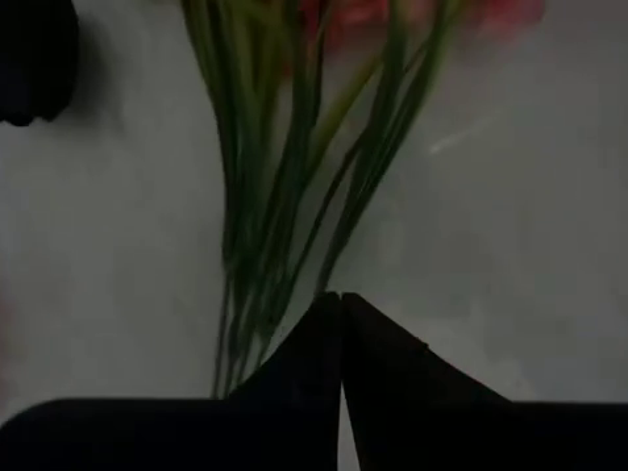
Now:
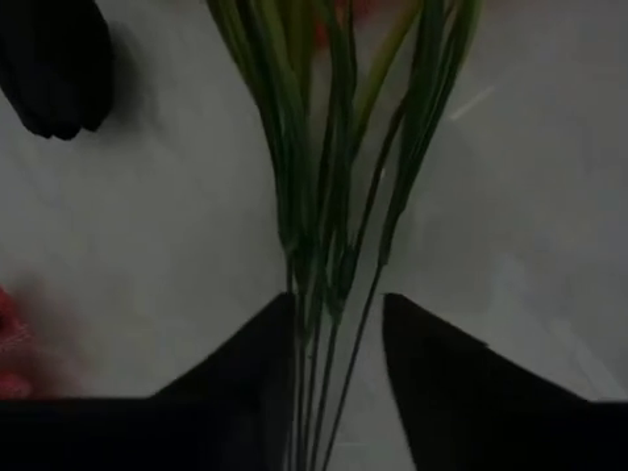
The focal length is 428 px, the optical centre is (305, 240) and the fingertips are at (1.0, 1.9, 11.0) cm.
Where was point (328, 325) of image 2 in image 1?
[258, 346]
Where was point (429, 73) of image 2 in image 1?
[385, 117]
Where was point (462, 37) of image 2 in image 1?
[421, 90]
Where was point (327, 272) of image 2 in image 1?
[262, 300]
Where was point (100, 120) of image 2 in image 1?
[57, 112]
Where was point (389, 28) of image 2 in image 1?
[353, 72]
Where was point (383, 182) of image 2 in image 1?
[330, 214]
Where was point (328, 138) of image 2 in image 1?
[281, 170]
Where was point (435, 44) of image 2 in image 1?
[392, 93]
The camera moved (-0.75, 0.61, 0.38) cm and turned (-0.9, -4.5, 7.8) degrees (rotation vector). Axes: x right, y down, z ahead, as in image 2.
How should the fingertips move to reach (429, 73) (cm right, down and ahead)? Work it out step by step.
In image 1: (385, 117)
Lens distortion: small
With the camera's turn undone = (385, 117) rotated by (0.9, 4.5, -7.8) degrees = (402, 95)
Shift in x = 402 - 429 = -27 px
Pixels from centre = 402 - 305 = 97 px
Depth = (focal length * move right - pixels from centre * move ahead) / shift = (428 * (-0.75) - 97 * 0.38) / (-27) = (-321 - 36.86) / (-27) = -357.86 / (-27) = 13.3 cm
Right of the camera = (x - centre x) * depth / focal length = (429 - 305) * 13.3 / 428 = 3.9 cm
Down from the camera = (y - centre y) * depth / focal length = (73 - 240) * 13.3 / 428 = -5.2 cm
Offset = (right, down, depth) - fingertips = (3.9, -5.2, 13.3) - (1.0, 1.9, 11.0) = (2.9, -7.1, 2.3) cm
Between the fingers? no
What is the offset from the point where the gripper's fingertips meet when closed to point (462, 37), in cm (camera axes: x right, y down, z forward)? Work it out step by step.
In image 1: (421, 90)
Lens distortion: small
With the camera's turn undone = (421, 90) rotated by (0.9, 4.5, -7.8) degrees = (436, 62)
Shift in x = 436 - 462 = -26 px
Pixels from centre = 436 - 305 = 131 px
Depth = (focal length * move right - pixels from centre * move ahead) / shift = (428 * (-0.75) - 131 * 0.38) / (-26) = (-321 - 49.78) / (-26) = -370.78 / (-26) = 14.3 cm
Right of the camera = (x - centre x) * depth / focal length = (462 - 305) * 14.3 / 428 = 5.2 cm
Down from the camera = (y - centre y) * depth / focal length = (37 - 240) * 14.3 / 428 = -6.8 cm
Offset = (right, down, depth) - fingertips = (5.2, -6.8, 14.3) - (1.0, 1.9, 11.0) = (4.2, -8.7, 3.3) cm
Between the fingers? no
